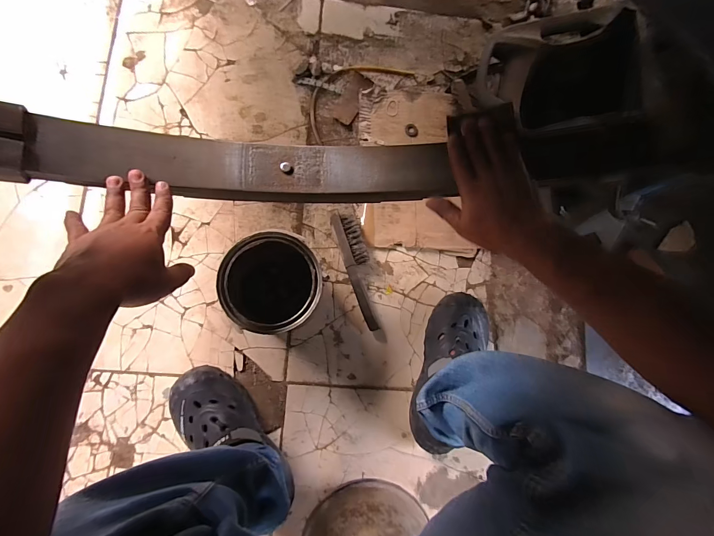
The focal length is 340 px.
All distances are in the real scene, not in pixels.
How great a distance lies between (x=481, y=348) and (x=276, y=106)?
0.619 metres

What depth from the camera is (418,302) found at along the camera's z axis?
67.2 centimetres

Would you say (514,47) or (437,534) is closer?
(437,534)

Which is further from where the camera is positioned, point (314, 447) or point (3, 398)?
point (314, 447)

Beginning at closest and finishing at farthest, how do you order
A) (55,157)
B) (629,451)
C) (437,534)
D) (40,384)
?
(40,384) < (629,451) < (55,157) < (437,534)

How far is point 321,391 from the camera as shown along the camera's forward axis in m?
0.623

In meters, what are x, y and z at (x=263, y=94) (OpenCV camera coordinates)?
(-0.191, -0.354, 0.691)

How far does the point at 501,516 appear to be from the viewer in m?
0.311

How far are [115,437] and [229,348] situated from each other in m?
0.233

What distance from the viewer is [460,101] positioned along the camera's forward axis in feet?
2.310

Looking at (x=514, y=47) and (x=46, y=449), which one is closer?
(x=46, y=449)

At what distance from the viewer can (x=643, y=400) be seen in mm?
290

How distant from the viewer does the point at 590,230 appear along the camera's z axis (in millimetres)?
676

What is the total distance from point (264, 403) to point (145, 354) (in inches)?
9.02

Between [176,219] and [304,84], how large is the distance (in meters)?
0.375

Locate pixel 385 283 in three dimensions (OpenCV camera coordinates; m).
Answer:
(0.056, 0.030, 0.670)

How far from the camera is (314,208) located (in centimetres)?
67.4

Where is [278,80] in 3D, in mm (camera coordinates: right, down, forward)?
(-161, -386, 698)

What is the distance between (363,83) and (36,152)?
570mm

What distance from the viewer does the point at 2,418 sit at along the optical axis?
0.621 ft

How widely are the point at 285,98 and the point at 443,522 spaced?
0.750 m

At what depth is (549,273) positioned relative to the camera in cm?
32.9

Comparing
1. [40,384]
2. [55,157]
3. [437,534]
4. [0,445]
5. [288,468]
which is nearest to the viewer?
[0,445]
